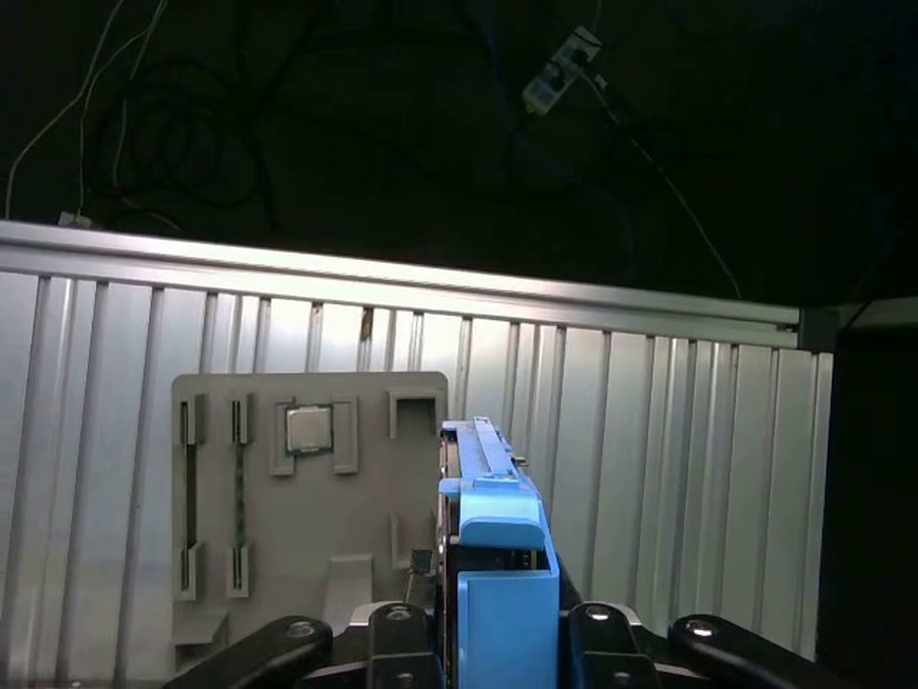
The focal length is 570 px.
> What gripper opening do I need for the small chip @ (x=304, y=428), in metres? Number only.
0.032
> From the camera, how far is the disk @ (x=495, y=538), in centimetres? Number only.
11.7
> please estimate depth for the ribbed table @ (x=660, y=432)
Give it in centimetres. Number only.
48.3
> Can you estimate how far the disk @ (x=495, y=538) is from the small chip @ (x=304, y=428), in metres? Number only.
0.331
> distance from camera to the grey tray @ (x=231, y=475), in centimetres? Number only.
42.1
